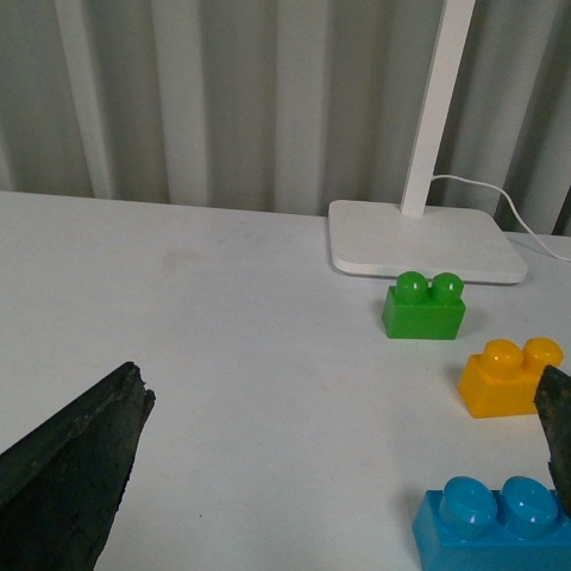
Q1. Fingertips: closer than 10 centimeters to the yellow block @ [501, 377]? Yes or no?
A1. no

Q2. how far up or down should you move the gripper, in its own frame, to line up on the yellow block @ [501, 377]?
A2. down 15.5 centimeters

